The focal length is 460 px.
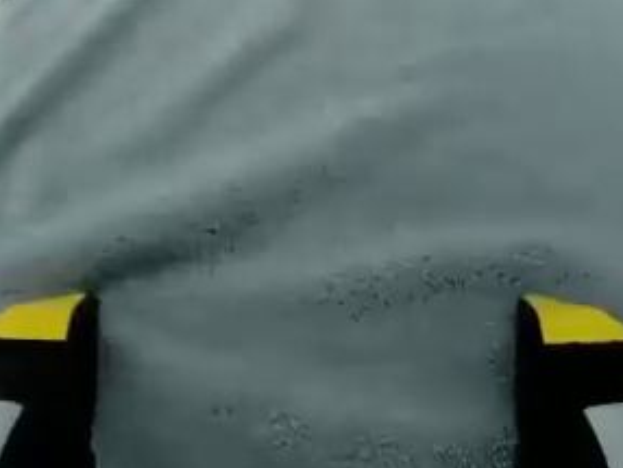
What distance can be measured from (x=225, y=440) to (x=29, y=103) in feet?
0.517

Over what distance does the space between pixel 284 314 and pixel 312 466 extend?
0.043 m

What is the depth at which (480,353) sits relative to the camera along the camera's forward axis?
0.383 feet

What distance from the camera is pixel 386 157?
14.3 cm

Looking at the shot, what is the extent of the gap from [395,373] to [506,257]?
0.044 metres

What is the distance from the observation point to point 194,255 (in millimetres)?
134

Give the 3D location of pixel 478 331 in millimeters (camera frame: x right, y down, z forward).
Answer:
(45, 28, 119)

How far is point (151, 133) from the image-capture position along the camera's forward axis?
0.156m

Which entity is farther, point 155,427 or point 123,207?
point 123,207

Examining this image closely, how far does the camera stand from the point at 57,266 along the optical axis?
131mm

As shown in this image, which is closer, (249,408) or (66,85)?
(249,408)

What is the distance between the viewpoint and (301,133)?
14.8 centimetres

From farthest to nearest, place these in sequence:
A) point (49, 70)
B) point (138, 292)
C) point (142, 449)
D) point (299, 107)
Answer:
1. point (49, 70)
2. point (299, 107)
3. point (138, 292)
4. point (142, 449)

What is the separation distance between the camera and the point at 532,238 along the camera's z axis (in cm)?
12.5

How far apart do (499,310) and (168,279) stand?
9.3cm

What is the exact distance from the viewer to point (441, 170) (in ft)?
0.459

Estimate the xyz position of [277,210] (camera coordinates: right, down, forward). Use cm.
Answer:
(-1.0, -0.7, 13.9)

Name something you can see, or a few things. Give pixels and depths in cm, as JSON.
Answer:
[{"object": "grey towel", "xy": [388, 153], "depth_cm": 14.3}]
